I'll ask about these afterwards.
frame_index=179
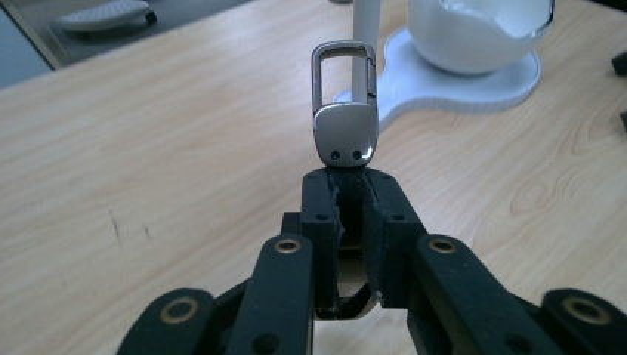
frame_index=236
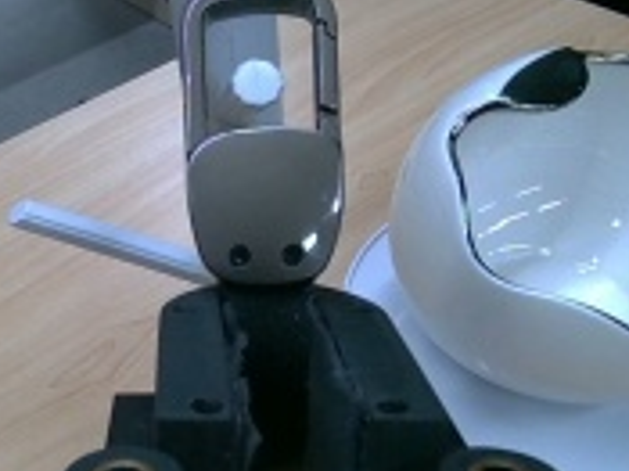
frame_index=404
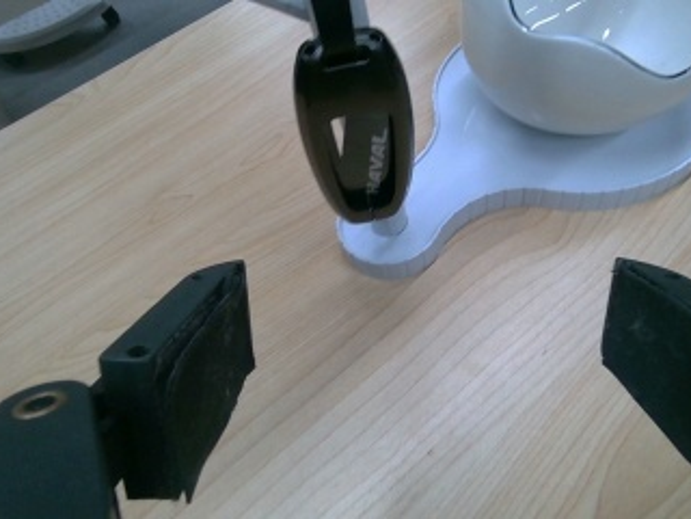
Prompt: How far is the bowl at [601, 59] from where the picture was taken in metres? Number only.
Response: 0.190

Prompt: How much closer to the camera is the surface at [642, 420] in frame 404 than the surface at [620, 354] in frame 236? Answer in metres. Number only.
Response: 0.072

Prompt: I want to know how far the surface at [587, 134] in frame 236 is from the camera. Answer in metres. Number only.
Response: 0.339

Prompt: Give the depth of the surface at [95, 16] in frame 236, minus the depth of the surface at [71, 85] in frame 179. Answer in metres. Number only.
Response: 1.495

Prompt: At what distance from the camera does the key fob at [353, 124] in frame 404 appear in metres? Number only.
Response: 0.164

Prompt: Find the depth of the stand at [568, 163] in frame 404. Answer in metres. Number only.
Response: 0.248

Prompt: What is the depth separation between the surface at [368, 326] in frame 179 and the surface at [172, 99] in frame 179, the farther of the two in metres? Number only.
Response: 0.152

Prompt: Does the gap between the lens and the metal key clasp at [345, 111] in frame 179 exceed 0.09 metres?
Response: Yes.

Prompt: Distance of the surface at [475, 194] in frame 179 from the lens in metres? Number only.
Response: 0.263

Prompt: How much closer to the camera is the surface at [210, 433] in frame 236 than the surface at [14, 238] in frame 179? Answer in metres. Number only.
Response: 0.180

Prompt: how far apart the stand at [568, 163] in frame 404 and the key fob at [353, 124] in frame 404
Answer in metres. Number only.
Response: 0.147

